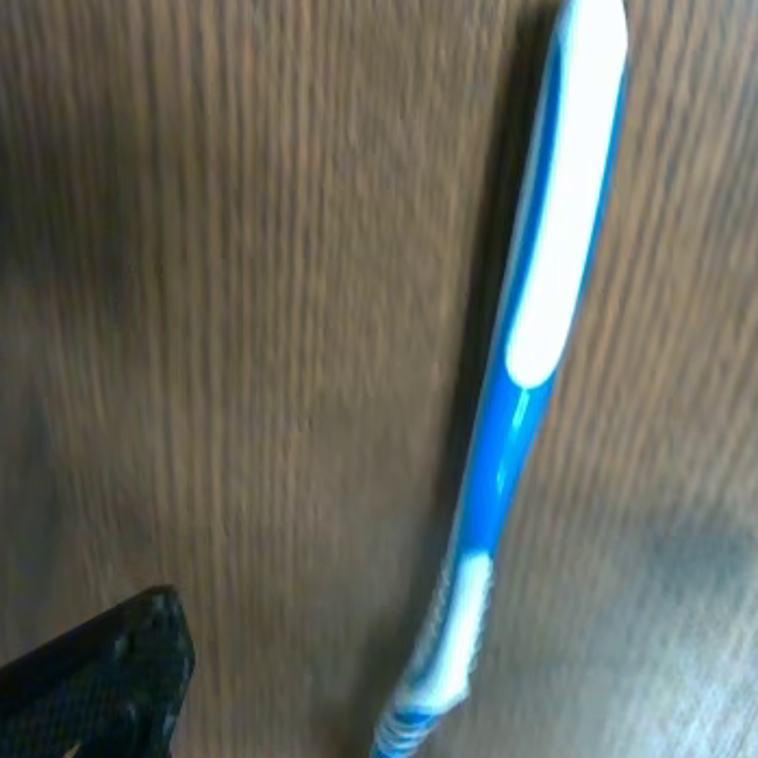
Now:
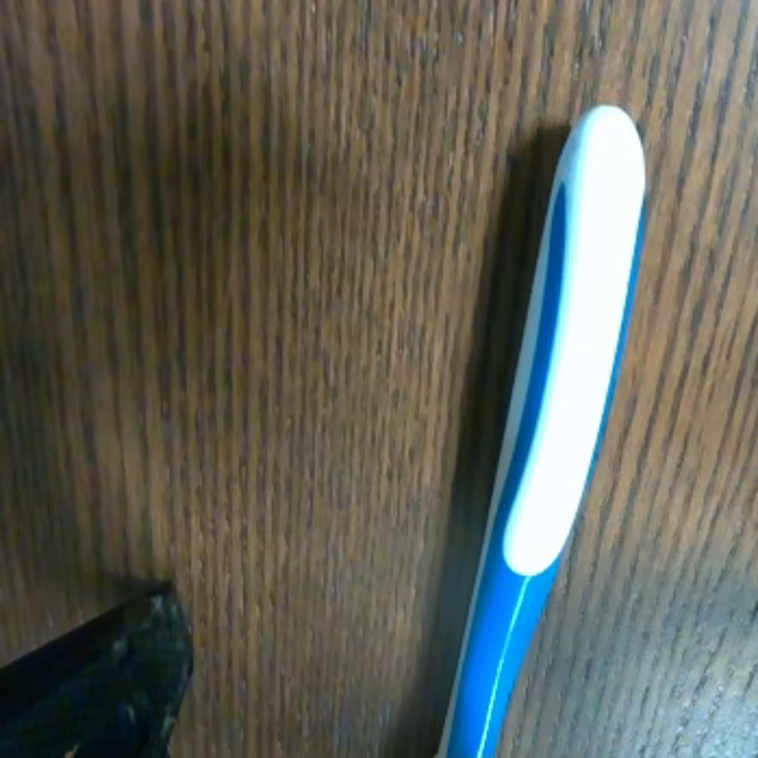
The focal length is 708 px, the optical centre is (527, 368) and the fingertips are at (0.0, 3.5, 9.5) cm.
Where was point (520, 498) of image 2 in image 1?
[521, 307]
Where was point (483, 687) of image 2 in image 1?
[485, 492]
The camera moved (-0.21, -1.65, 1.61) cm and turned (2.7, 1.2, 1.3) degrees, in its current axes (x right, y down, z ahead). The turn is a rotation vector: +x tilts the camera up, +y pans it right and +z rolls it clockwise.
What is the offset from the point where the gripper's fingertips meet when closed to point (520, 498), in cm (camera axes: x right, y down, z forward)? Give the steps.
Same point in image 1: (521, 307)
Lens distortion: small
With the camera's turn undone = (521, 307) rotated by (-2.7, -1.2, -1.3) degrees = (505, 341)
Parallax in y = 341 − 498 = -157 px
Pixels from centre = 341 − 368 = -27 px
Depth = (focal length × move down − pixels from centre × move ahead) / parallax = (708 × (-1.65) − (-27) × 1.61) / (-157) = (-1168.2 − (-43.47)) / (-157) = -1124.73 / (-157) = 7.2 cm
Right of the camera = (x − centre x) × depth / focal length = (520 − 527) × 7.2 / 708 = -0.1 cm
Down from the camera = (y − centre y) × depth / focal length = (498 − 368) × 7.2 / 708 = 1.3 cm
From the fingertips = (right, down, depth) − fingertips = (-0.1, 1.3, 7.2) − (0.0, 3.5, 9.5) = (-0.1, -2.2, -2.3) cm
Between the fingers? no
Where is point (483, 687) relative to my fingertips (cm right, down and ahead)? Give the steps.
Same point in image 1: (485, 492)
Lens distortion: small
With the camera's turn undone = (485, 492) rotated by (-2.7, -1.2, -1.3) degrees = (473, 528)
Parallax in y = 528 − 687 = -159 px
Pixels from centre = 528 − 368 = 160 px
Depth = (focal length × move down − pixels from centre × move ahead) / parallax = (708 × (-1.65) − 160 × 1.61) / (-159) = (-1168.2 − 257.6) / (-159) = -1425.8 / (-159) = 9.0 cm
Right of the camera = (x − centre x) × depth / focal length = (483 − 527) × 9.0 / 708 = -0.6 cm
Down from the camera = (y − centre y) × depth / focal length = (687 − 368) × 9.0 / 708 = 4.1 cm
From the fingertips = (right, down, depth) − fingertips = (-0.6, 4.1, 9.0) − (0.0, 3.5, 9.5) = (-0.6, 0.6, -0.5) cm
Between the fingers? yes
